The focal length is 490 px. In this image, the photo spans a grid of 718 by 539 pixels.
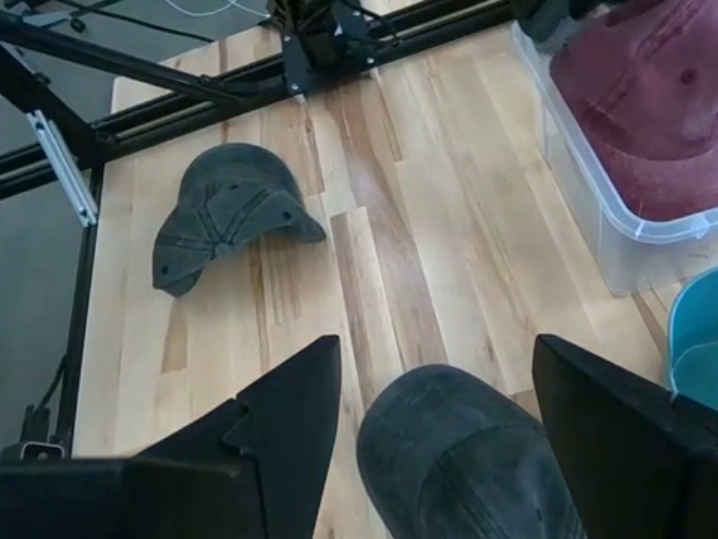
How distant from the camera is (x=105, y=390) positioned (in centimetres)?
55.0

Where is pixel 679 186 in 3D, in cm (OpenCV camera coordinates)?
(25.6, -6.6, 36.4)

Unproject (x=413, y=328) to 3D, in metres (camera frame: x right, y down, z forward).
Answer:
(0.055, 0.058, 0.473)

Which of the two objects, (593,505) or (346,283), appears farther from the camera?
(346,283)

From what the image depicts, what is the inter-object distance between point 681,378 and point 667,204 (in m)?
0.143

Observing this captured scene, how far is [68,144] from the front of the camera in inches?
27.30

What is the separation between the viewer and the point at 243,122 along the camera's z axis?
0.688 metres

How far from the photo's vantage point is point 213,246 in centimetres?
49.3

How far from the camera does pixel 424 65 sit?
2.102ft

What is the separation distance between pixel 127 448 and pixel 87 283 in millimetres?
232

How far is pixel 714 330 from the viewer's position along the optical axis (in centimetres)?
36.5

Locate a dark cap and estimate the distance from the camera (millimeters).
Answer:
[468, 443], 357 millimeters

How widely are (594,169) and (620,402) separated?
0.300 metres

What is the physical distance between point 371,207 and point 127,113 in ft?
1.416

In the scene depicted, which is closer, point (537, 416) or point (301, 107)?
point (537, 416)

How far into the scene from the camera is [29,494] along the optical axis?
1.43 inches

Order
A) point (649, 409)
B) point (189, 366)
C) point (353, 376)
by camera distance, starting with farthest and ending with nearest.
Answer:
1. point (189, 366)
2. point (353, 376)
3. point (649, 409)

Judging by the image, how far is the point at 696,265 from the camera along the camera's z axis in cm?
38.6
